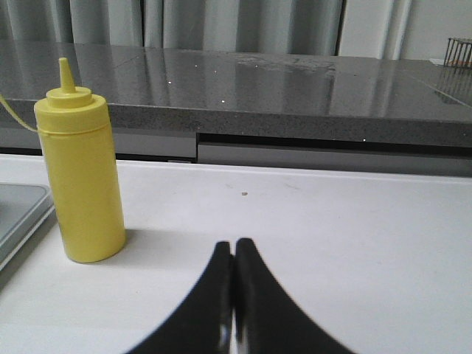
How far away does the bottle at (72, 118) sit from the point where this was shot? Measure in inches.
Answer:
Looks like 11.9 inches.
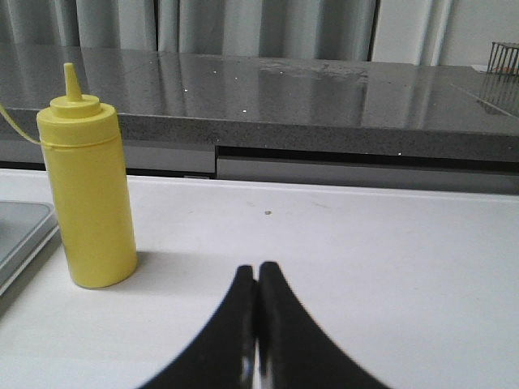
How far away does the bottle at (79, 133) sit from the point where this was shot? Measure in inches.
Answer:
Looks like 11.9 inches.
